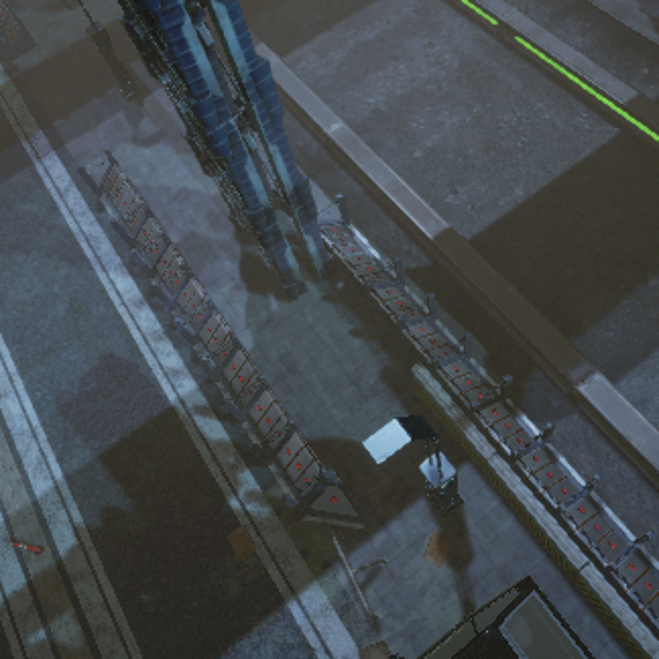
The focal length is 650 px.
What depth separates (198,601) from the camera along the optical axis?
44.1 ft

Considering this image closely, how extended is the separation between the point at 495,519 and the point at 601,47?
14.1 m

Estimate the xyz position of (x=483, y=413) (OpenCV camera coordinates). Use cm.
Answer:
(312, 165, 1321)

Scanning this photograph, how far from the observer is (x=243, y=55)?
386 inches

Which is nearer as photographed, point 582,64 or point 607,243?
point 607,243

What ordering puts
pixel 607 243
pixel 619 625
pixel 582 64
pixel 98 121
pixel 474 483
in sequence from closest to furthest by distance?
pixel 619 625
pixel 474 483
pixel 607 243
pixel 582 64
pixel 98 121

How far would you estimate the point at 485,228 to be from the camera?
672 inches

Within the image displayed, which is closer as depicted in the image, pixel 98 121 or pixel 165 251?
pixel 165 251

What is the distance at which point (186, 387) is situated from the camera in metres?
15.5

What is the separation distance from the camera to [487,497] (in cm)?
1321

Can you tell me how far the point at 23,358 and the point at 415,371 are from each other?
9.91 m

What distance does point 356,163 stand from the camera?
17.9 m

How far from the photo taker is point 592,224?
54.2 ft

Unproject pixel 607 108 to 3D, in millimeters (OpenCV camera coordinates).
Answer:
(7870, -6288, 17733)

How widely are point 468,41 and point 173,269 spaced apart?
471 inches

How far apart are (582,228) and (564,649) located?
33.6ft

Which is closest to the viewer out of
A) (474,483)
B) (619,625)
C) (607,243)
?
(619,625)

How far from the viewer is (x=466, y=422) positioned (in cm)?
1303

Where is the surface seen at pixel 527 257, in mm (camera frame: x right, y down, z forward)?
(5121, -1913, 16478)

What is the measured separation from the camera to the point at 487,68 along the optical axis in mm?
19460

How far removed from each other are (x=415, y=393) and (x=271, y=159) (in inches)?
234

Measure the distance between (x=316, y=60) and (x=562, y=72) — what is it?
25.7 ft

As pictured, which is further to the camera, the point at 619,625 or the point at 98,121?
the point at 98,121
